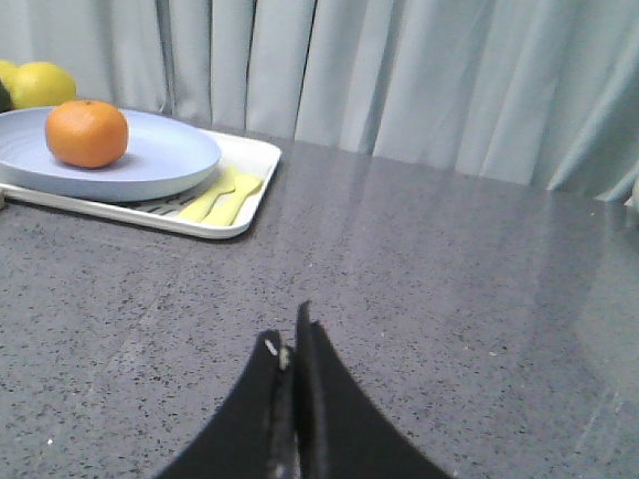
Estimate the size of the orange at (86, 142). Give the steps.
Real span ≈ 6.1 cm
Edge pixels: (86, 100), (86, 167)
Apparent span = 167 - 100 = 67 px
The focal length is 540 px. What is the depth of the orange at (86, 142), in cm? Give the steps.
Depth = focal length · real span / apparent span = 540 · 6.1 / 67 = 49.2 cm
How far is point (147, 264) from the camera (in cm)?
39.5
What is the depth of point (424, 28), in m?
0.661
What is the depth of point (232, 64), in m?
0.734
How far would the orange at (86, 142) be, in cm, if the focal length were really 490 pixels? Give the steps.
Depth = focal length · real span / apparent span = 490 · 6.1 / 67 = 44.6 cm
